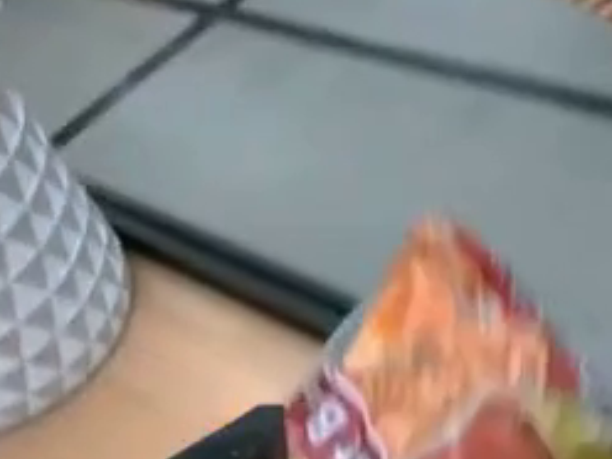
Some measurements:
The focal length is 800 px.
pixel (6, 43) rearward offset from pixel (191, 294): 7.1 ft
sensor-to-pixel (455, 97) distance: 5.8 ft
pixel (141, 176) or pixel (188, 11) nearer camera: Pixel (141, 176)
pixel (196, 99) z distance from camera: 6.7 ft
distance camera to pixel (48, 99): 7.3 ft
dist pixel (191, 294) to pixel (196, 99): 5.6 ft
